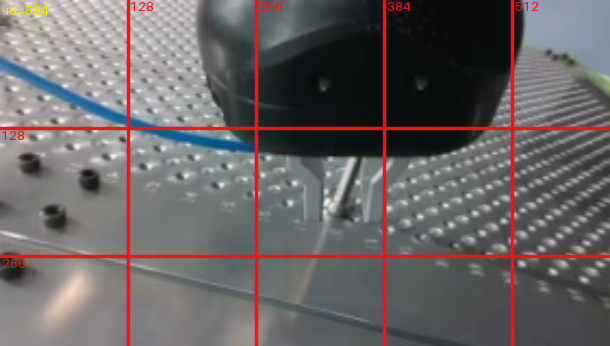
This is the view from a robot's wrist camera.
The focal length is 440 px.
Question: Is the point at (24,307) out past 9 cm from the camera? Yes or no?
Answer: yes

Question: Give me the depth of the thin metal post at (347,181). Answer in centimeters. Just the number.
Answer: 24.2

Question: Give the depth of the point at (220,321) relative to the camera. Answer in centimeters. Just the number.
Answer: 17.6

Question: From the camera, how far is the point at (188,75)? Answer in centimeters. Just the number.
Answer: 34.2

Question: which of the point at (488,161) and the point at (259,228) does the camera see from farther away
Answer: point at (488,161)

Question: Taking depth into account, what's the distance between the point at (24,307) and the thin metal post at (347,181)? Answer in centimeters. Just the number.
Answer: 15.6

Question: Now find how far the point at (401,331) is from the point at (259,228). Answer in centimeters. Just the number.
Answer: 8.4

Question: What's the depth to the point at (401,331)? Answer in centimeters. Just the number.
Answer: 19.6

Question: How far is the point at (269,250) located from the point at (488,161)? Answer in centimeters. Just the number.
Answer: 22.2

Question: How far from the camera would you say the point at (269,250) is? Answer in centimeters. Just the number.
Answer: 21.3

